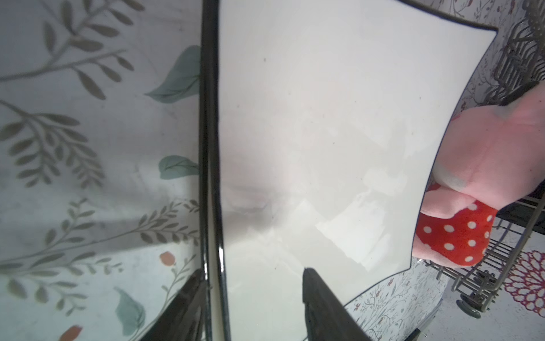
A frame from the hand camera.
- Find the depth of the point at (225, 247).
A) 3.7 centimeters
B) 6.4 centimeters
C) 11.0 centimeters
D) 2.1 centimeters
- C
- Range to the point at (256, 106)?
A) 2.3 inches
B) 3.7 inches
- B
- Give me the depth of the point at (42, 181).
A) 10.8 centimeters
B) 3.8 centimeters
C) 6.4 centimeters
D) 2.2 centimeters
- C
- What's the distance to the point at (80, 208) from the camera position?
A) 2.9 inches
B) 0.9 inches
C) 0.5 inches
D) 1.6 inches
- A
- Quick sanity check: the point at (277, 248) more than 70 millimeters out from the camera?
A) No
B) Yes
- B
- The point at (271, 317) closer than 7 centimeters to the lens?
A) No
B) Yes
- A
